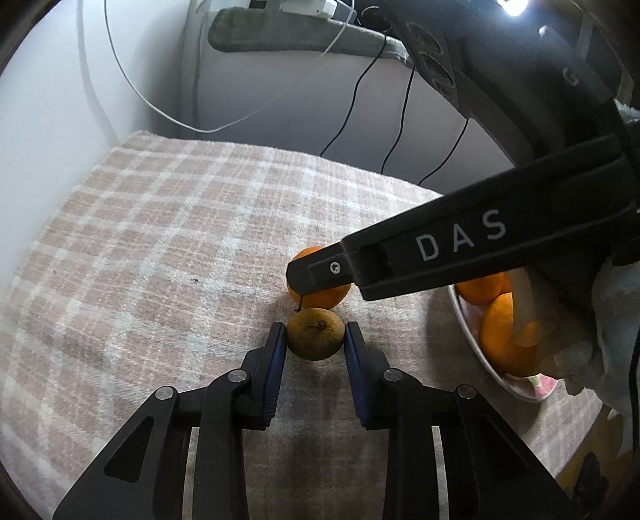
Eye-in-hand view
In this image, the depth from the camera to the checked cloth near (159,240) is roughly 15 centimetres.
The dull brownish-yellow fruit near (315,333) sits 12 centimetres from the camera.
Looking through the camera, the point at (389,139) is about 38 centimetres away.
